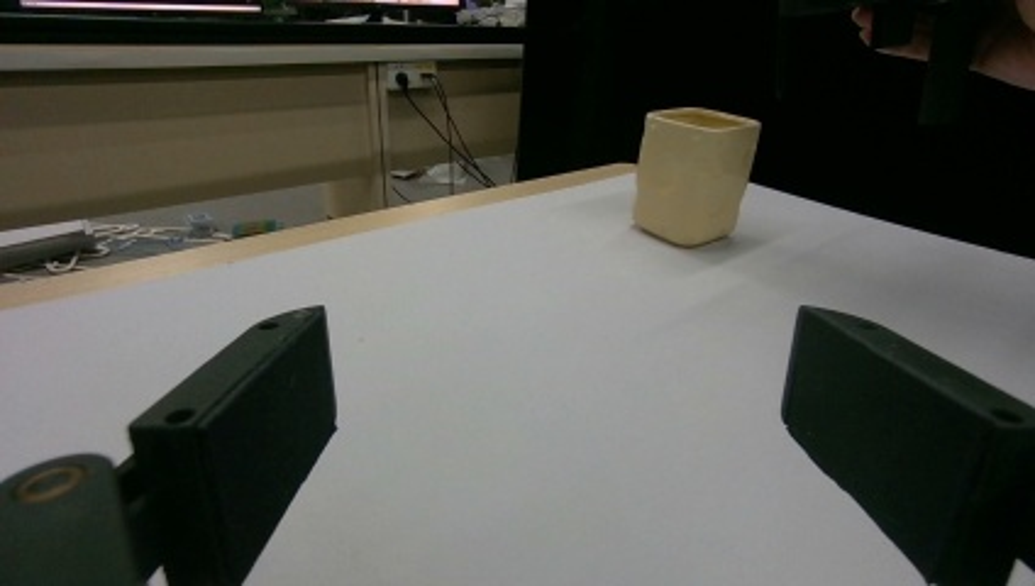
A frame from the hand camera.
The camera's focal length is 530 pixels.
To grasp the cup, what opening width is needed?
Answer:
3.9 in
